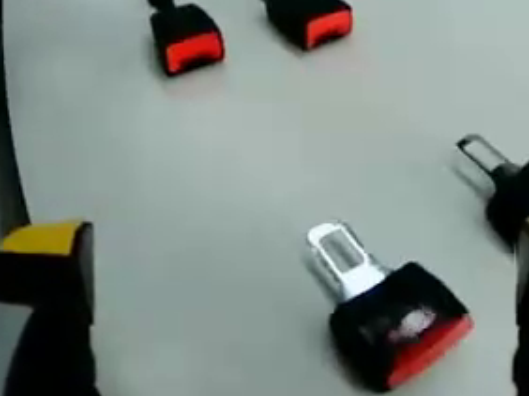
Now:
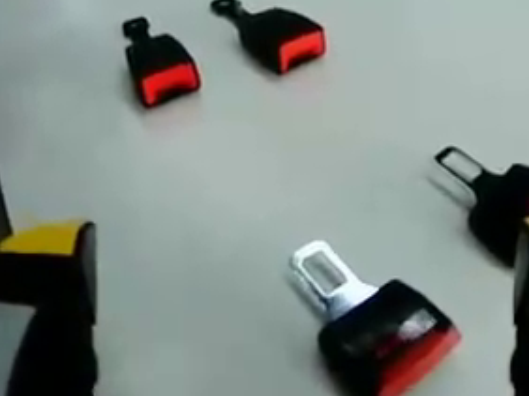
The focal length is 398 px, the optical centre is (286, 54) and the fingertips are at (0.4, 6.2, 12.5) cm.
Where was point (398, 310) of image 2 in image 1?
[413, 294]
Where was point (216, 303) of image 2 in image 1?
[230, 279]
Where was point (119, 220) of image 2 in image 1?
[135, 193]
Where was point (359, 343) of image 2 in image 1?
[373, 326]
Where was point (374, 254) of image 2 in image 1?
[393, 236]
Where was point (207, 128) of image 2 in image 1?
[231, 100]
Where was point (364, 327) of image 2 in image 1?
[378, 310]
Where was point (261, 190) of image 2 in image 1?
[282, 166]
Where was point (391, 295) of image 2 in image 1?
[406, 278]
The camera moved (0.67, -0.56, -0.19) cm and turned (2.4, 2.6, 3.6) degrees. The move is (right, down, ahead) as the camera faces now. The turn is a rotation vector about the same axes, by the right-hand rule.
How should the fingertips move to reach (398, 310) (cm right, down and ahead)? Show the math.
Same point in image 1: (413, 294)
Lens distortion: too large to triangulate
Depth ≈ 13.6 cm
Right of the camera ≈ 4.7 cm
Down from the camera ≈ 10.7 cm
From the fingertips = (right, down, depth) - fingertips = (4.7, 10.7, 13.6) - (0.4, 6.2, 12.5) = (4.3, 4.5, 1.1) cm
Between the fingers? no
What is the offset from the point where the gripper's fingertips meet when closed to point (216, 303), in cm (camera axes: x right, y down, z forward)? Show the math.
Same point in image 1: (230, 279)
Lens distortion: too large to triangulate
Depth ≈ 16.7 cm
Right of the camera ≈ -3.5 cm
Down from the camera ≈ 12.3 cm
From the fingertips = (right, down, depth) - fingertips = (-3.5, 12.3, 16.7) - (0.4, 6.2, 12.5) = (-3.9, 6.1, 4.2) cm
Between the fingers? no
